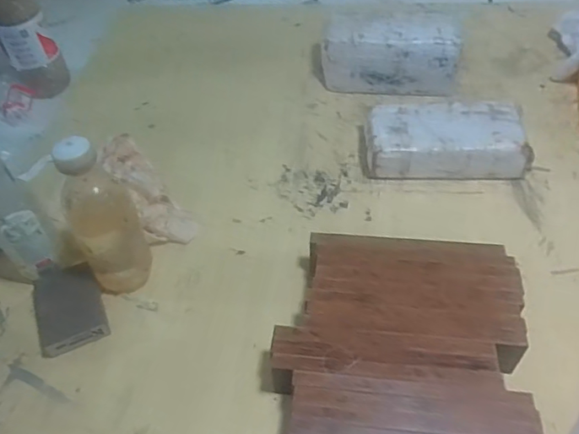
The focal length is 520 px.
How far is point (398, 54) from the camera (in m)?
0.80
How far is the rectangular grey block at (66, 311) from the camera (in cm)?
62.5
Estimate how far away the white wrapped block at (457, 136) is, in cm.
73.4
